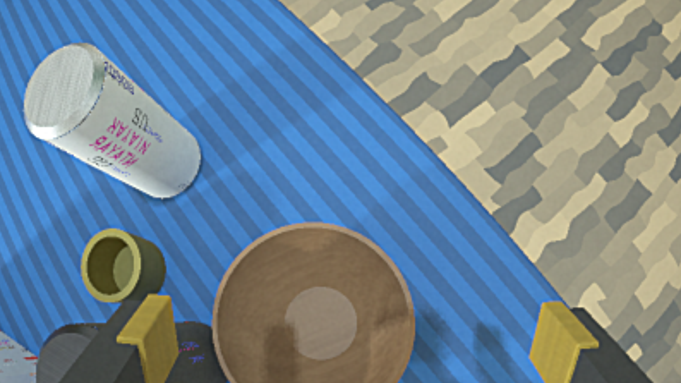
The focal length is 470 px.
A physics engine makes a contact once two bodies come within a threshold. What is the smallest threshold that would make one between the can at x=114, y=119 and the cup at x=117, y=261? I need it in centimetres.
~3.0 centimetres.
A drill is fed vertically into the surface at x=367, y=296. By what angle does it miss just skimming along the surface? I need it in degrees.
~46°.
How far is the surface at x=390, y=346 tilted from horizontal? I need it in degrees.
~53°.
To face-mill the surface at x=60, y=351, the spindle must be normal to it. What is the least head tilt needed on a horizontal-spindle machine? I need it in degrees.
~90°.
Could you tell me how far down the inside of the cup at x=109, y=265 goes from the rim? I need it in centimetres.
~3.3 centimetres.
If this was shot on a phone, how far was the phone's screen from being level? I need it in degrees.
~16°.
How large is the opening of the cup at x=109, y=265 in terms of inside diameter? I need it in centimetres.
~3.8 centimetres.
